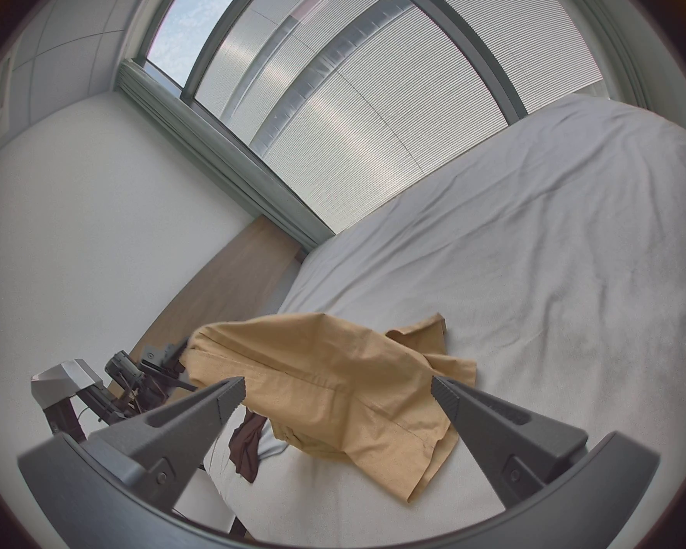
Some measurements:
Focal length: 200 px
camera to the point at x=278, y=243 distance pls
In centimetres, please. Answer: About 139.1 centimetres
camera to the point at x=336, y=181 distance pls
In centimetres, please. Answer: About 126.2 centimetres
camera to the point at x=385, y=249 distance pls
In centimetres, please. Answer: About 71.2 centimetres
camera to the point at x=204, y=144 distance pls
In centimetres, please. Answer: About 106.0 centimetres
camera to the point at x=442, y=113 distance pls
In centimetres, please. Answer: About 85.2 centimetres
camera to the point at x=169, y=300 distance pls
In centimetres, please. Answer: About 79.4 centimetres
